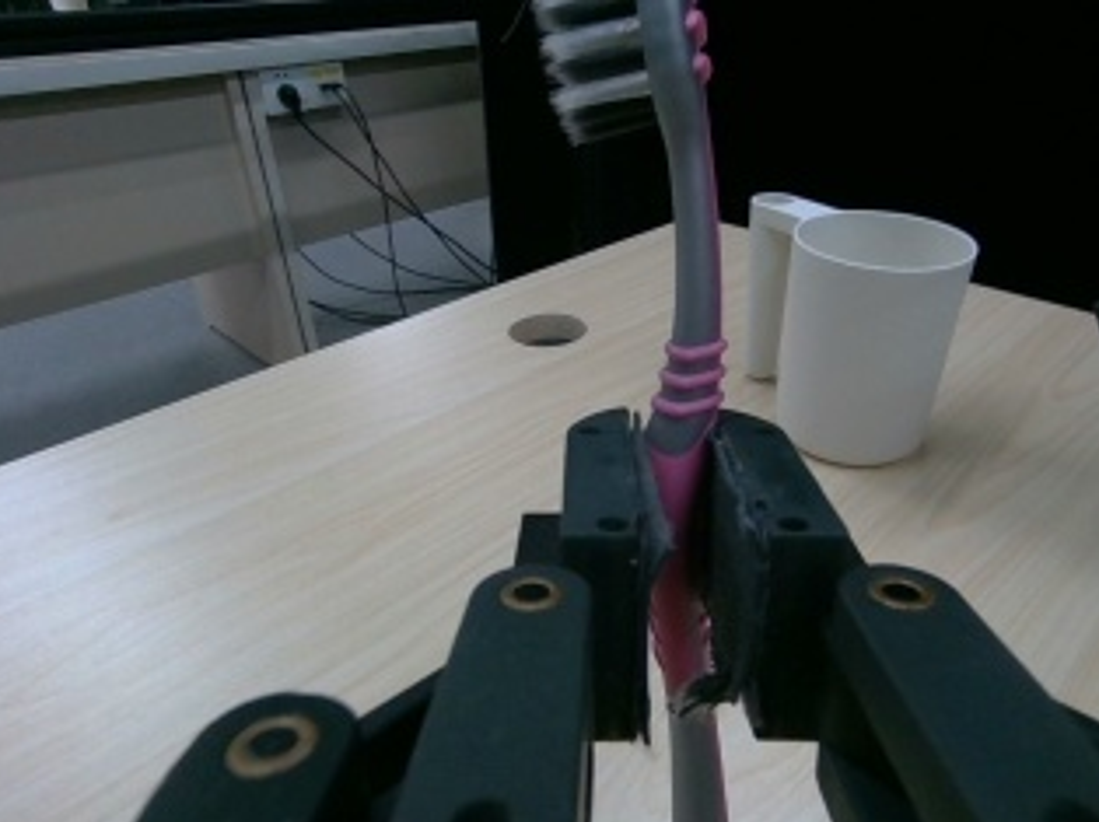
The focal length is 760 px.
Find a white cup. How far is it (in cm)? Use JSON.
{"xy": [859, 271], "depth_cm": 29.4}
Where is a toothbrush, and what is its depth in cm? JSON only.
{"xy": [621, 47], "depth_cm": 8.4}
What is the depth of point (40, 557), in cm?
30.1
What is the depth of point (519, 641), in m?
0.063
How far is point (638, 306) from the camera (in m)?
0.509
